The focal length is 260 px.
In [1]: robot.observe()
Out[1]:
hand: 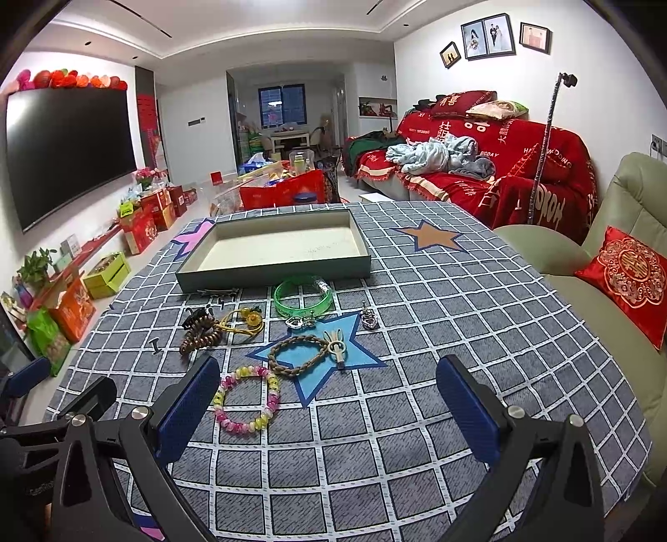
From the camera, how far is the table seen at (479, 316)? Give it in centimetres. ~27.7 centimetres
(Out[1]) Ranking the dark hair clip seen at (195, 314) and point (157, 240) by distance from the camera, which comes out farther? Point (157, 240)
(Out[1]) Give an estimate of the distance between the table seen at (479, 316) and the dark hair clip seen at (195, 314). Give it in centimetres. ~35.0 centimetres
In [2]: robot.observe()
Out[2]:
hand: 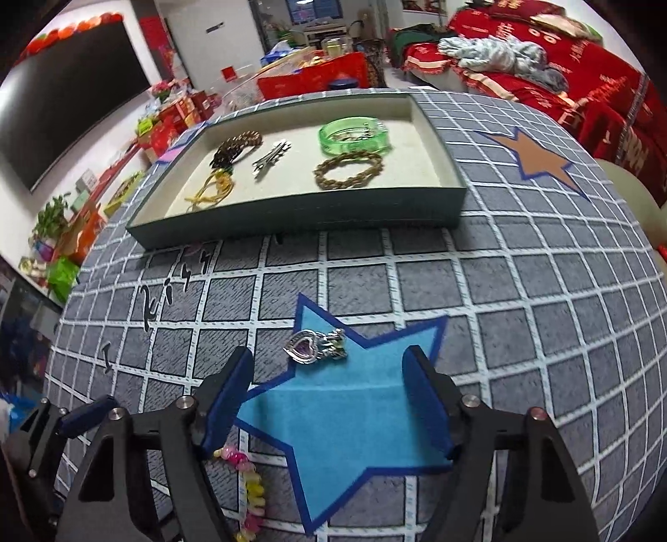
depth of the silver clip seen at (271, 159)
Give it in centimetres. ~23.6 centimetres
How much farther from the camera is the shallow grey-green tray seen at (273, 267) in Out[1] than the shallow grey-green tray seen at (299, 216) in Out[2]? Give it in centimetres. 17.1 centimetres
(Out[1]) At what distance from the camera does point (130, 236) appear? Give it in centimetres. ~176.1 centimetres
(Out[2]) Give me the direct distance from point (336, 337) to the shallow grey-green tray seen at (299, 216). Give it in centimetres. ~8.6 centimetres
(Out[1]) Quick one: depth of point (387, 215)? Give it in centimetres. ~56.9 centimetres
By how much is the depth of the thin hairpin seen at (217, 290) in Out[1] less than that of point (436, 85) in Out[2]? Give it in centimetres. 100.7 centimetres
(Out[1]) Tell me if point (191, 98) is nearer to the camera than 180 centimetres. No
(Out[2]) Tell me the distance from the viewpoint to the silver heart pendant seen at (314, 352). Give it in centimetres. ~13.0 centimetres
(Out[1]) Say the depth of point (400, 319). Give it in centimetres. ~28.6 centimetres
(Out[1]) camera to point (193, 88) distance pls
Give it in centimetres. ~322.6 centimetres
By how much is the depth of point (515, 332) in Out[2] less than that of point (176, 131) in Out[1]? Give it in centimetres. 344.8 centimetres
